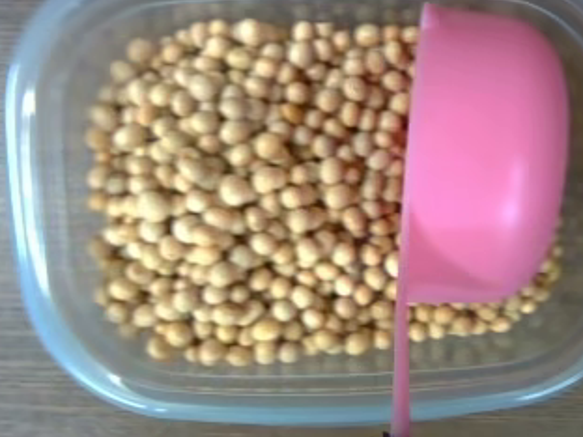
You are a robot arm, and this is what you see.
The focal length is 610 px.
Operator: Of the surface at (139, 338) and the surface at (535, 393), which has the smaller depth?
Options: the surface at (139, 338) | the surface at (535, 393)
Robot: the surface at (535, 393)
Operator: Give the depth of the surface at (53, 142) relative to the camera.
Options: 313 mm | 597 mm | 164 mm
Robot: 164 mm
Operator: what is distance between the surface at (53, 142) and the surface at (245, 174)
Options: 47 mm | 29 mm
Robot: 47 mm
Operator: need distance the surface at (352, 75) to the surface at (139, 338)
Options: 177 mm | 94 mm
Robot: 94 mm
Operator: What's the as-the-crow-flies distance from the surface at (45, 316) to the surface at (535, 393)?
Options: 52 mm | 81 mm | 125 mm | 34 mm
Robot: 125 mm
